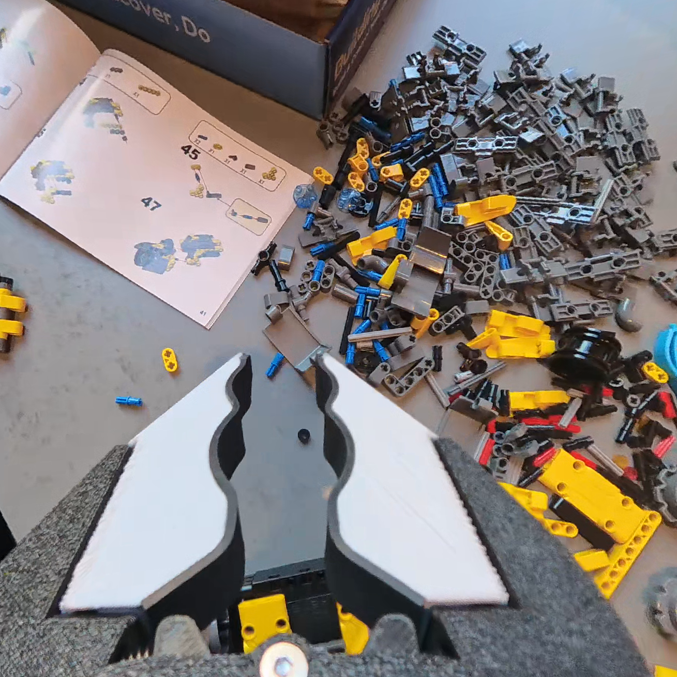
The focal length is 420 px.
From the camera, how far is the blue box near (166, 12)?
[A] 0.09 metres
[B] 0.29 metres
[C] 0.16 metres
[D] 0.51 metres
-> B
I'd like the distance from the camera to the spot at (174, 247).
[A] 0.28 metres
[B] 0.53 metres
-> A
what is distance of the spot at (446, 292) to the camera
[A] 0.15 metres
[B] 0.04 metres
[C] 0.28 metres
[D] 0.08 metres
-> C
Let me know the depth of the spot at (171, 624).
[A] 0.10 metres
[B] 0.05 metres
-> B
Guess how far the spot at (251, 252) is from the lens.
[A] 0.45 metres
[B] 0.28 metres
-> B
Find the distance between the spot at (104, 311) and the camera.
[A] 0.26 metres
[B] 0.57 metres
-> A
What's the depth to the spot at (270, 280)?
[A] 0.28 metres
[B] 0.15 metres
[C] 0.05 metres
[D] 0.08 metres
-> A
